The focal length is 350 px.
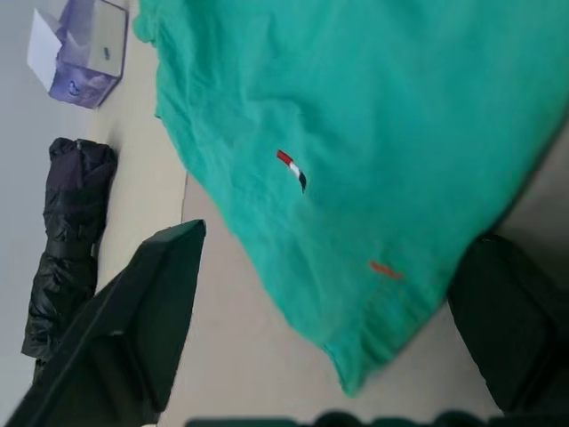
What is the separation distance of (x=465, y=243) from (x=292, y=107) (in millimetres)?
79

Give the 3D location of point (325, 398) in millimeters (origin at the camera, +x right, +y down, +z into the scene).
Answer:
(15, 63, 117)

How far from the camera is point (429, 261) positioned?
0.301 feet

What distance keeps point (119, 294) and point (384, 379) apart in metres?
0.078

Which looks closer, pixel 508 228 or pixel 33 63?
pixel 508 228

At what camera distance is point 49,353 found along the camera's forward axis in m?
0.373

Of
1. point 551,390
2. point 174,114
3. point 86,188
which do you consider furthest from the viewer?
point 86,188

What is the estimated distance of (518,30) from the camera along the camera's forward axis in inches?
3.16

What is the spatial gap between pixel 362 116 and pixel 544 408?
8.2cm

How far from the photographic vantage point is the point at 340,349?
10.8 centimetres

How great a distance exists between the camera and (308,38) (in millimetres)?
130

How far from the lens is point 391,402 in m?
0.098

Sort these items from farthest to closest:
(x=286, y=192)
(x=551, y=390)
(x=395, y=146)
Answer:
(x=286, y=192)
(x=395, y=146)
(x=551, y=390)

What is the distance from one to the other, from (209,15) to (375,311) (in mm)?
176

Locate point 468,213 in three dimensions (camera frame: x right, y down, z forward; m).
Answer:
(0.047, 0.000, 0.086)

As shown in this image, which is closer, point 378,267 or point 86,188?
point 378,267

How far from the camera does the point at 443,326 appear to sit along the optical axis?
90 mm

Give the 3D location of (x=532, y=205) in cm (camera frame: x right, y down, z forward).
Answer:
(5.8, -0.2, 7.8)

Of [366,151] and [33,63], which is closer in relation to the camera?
[366,151]

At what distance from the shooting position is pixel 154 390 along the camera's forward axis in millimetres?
68

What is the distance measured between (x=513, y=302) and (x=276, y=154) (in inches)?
3.87

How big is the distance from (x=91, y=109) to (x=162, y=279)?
1.692 feet

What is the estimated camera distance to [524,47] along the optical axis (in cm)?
8.0
